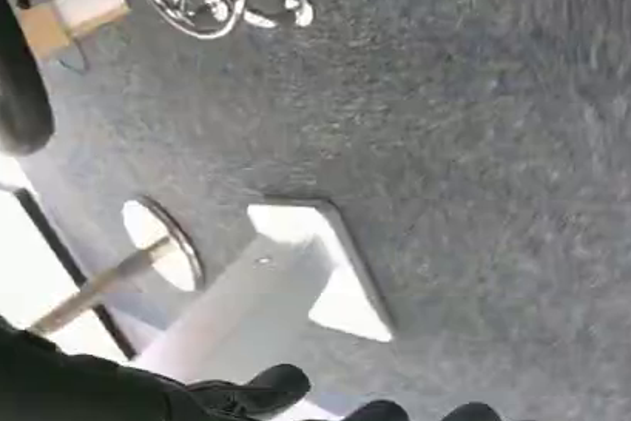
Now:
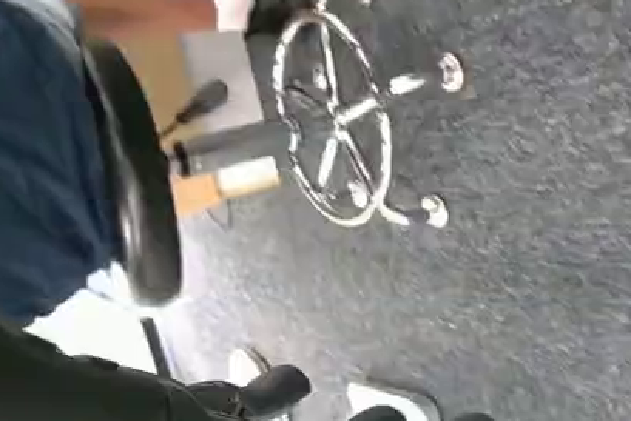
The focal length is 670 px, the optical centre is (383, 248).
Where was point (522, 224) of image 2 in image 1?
[388, 7]
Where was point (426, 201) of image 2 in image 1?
[288, 0]
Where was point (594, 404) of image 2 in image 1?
[479, 169]
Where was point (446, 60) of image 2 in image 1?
out of view
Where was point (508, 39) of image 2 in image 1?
out of view
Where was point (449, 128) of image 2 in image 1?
out of view
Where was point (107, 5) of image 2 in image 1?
out of view
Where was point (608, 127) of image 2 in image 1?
out of view
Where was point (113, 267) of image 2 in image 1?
out of view
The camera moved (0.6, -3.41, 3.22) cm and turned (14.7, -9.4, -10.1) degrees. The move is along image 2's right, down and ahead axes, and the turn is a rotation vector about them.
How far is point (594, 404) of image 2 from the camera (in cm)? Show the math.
Match in image 1: (479, 169)
Lens distortion: small
With the camera's turn undone = (479, 169) rotated by (-14.7, 9.4, 10.1) degrees = (594, 371)
Parallax in y = 371 - 404 = -33 px
Pixels from centre = 371 - 248 = 123 px
Depth = (focal length × move down - pixels from centre × move ahead) / parallax = (670 × (-3.41) - 123 × 3.22) / (-33) = (-2284.7 - 396.06) / (-33) = -2680.76 / (-33) = 81.2 cm
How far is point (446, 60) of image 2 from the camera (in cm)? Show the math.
Match in image 1: out of view, so can't triangulate
Estimated depth ≈ 82.2 cm
